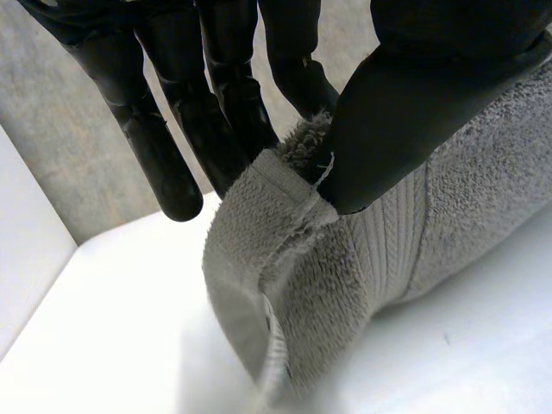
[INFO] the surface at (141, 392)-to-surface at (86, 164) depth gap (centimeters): 33.1
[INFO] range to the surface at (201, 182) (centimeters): 67.8
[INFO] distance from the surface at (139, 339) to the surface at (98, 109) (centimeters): 43.2
